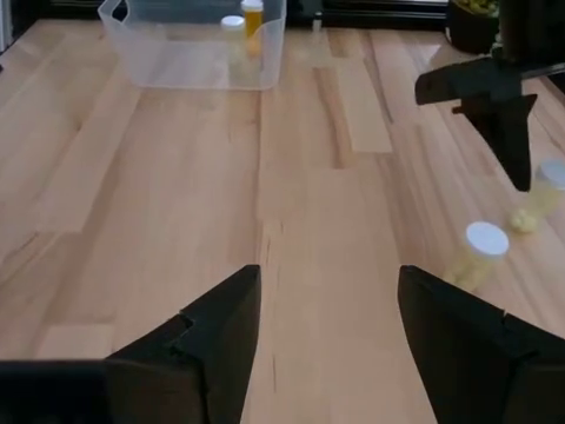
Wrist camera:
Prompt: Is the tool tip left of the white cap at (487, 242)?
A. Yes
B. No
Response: A

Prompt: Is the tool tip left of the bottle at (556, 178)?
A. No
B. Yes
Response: B

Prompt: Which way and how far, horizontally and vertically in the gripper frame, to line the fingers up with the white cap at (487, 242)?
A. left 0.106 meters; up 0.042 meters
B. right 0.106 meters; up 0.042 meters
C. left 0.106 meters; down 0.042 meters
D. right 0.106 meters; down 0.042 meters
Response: D

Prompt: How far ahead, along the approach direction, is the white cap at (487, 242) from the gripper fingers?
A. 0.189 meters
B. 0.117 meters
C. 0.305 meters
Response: B

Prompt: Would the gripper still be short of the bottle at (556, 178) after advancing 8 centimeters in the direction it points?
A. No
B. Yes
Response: B

